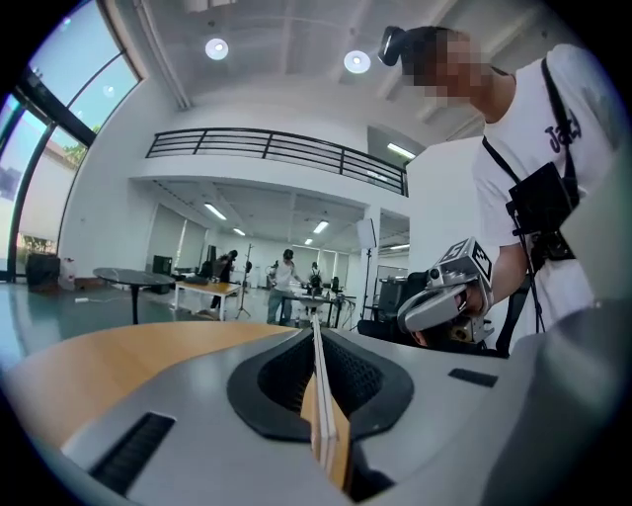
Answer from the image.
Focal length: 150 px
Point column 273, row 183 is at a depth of 2.15 m.
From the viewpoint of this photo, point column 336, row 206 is 3.19 m away.
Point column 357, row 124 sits 2.78 m from the camera.
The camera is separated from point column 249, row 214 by 4.23 m.
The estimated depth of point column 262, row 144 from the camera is 2.28 m.
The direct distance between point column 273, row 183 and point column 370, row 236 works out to 1.67 m.
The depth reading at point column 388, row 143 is 3.34 m.
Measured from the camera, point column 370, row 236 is 1.78 m away.
